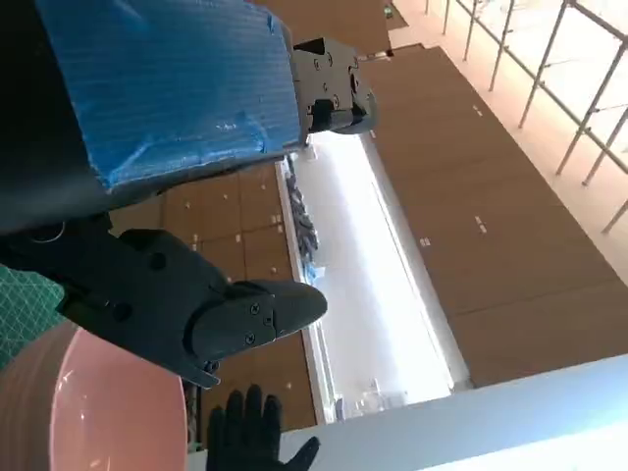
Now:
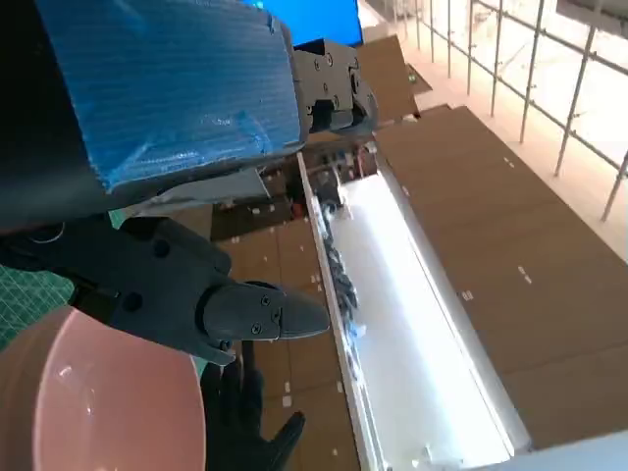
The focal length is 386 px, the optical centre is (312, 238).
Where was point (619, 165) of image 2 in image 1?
[580, 120]
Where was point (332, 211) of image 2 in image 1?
[296, 152]
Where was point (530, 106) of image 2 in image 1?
[504, 52]
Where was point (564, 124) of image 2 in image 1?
[535, 74]
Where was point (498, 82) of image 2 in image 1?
[476, 24]
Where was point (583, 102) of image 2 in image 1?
[556, 52]
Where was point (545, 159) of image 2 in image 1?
[511, 109]
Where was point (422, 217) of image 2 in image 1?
[387, 161]
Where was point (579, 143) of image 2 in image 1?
[546, 95]
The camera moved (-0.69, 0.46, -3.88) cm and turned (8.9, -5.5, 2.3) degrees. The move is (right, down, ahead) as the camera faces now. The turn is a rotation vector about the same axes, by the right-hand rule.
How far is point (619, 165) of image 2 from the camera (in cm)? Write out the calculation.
Same point in image 1: (580, 120)
Lens distortion: small
Without the rotation = (580, 120) rotated by (-8.9, 5.5, -2.3) degrees = (623, 165)
Parallax in x = 623 - 619 = 4 px, too small to triangulate
Estimated depth ≈ 277.4 cm
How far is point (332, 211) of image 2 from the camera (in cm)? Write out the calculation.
Same point in image 1: (296, 152)
Lens distortion: small
Without the rotation = (296, 152) rotated by (-8.9, 5.5, -2.3) degrees = (331, 213)
Parallax in y = 213 - 211 = 2 px, too small to triangulate
Estimated depth ≈ 327.2 cm
